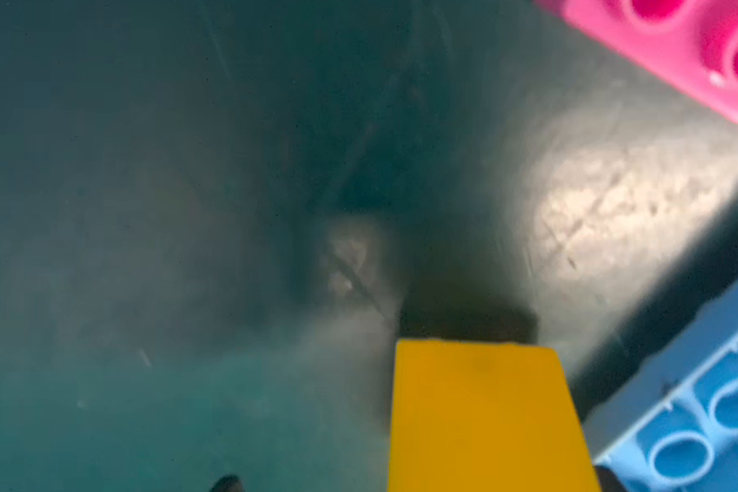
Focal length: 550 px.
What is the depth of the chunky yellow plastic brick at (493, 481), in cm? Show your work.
Physical span ≈ 3.1 cm
Opposite edges: (388, 480), (597, 483)
Span in pixels = √((597 − 388)² + (483 − 480)²) = 209 px
Distance = focal length × physical span ÷ span in pixels = 550 × 3.1 ÷ 209 = 8.2 cm
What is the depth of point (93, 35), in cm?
9.2
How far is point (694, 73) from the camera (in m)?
0.076
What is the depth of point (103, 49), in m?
0.093
